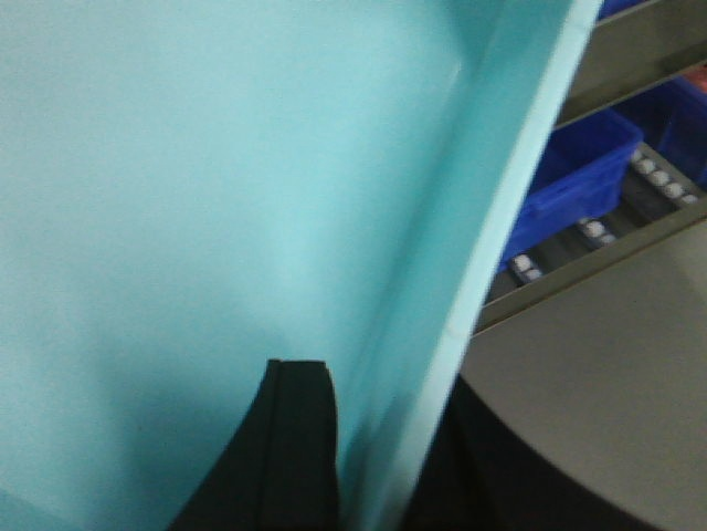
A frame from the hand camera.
Depth estimate for point [211, 382], please.
A. 7.7 cm
B. 15.9 cm
C. 3.7 cm
B
Point [283, 402] and point [340, 373]: which one is nearer to the camera?
A. point [283, 402]
B. point [340, 373]
A
Does point [204, 488] or point [557, 23] sit farther from the camera?
A. point [204, 488]
B. point [557, 23]
B
Is point [242, 349] at less than 35 cm from the camera?
A. Yes
B. No
A
What's the distance to point [83, 314] from the camera position?
A. 30.5 cm
B. 15.6 cm
B
Estimate, in the real 3D scene, the distance from point [83, 314] to point [340, 373].
A. 3.6 cm
B. 7.5 cm
C. 0.8 cm
D. 1.7 cm
B
Q: distance between point [283, 402] and point [242, 349]?
A. 23.2 cm
B. 12.7 cm
C. 7.0 cm
C
